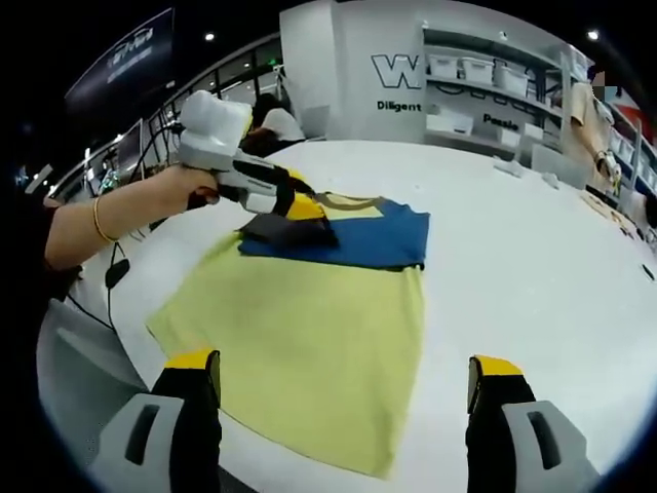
| nearer of point column 311, row 207 and point column 441, row 382 | point column 441, row 382 |
| nearer of point column 299, row 317 and point column 368, row 122 | point column 299, row 317 |
| nearer of point column 357, row 422 and point column 396, row 103 | point column 357, row 422 |
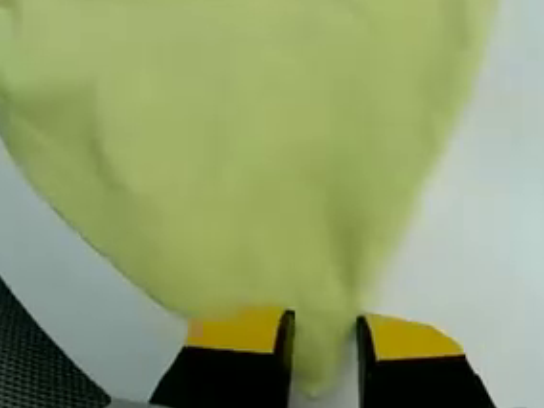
| nearer of point column 177, row 96 and point column 340, row 366 | point column 340, row 366 |
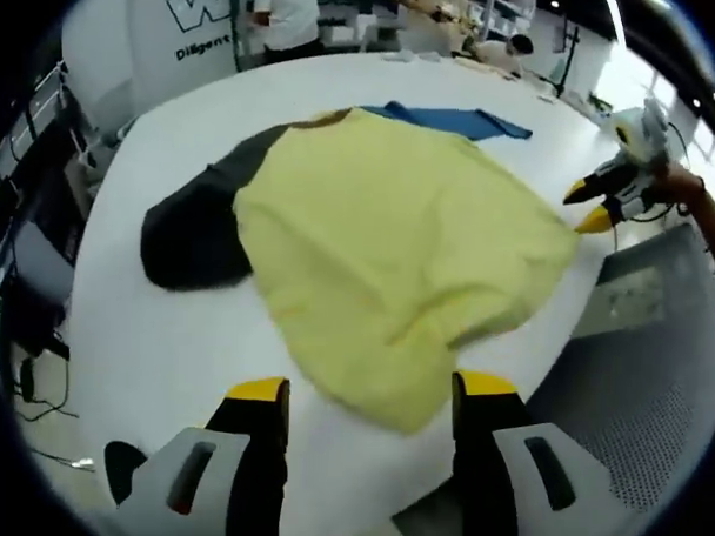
| nearer of point column 236, row 368 and point column 509, row 325 | point column 236, row 368 |
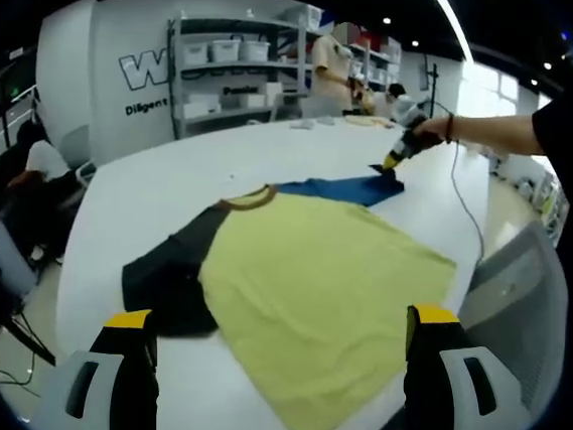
| nearer of point column 122, row 190 and point column 307, row 122 | point column 122, row 190 |
